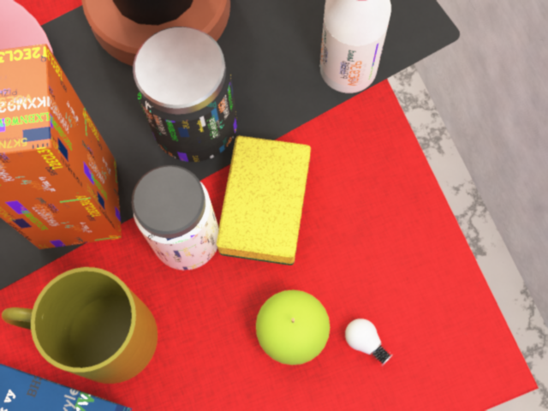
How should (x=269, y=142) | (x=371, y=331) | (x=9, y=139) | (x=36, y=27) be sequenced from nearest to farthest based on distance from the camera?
(x=9, y=139), (x=371, y=331), (x=269, y=142), (x=36, y=27)

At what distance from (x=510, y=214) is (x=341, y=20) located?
0.855m

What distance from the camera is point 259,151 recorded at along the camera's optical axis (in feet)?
2.180

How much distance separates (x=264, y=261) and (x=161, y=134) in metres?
0.143

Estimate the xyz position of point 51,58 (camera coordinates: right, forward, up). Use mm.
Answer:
(-149, 505, 99)

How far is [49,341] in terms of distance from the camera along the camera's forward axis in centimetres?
58.2

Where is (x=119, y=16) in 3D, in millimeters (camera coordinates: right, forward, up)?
(-145, 707, 177)

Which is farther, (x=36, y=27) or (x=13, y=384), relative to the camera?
(x=36, y=27)

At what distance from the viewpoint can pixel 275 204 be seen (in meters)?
0.649

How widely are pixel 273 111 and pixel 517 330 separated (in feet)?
2.874

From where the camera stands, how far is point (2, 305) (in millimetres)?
660

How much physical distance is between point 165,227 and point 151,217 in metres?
0.013

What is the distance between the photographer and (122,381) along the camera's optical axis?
635mm

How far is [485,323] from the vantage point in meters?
0.648

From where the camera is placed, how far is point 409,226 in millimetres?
676

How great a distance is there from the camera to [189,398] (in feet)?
2.075

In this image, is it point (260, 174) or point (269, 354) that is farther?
point (260, 174)
